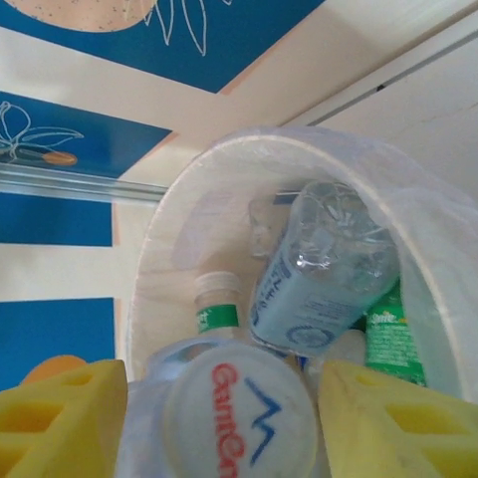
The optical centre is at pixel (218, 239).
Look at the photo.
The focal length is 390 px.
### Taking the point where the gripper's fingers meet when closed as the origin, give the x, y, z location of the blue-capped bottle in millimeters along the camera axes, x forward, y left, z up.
(103, -57, 21)

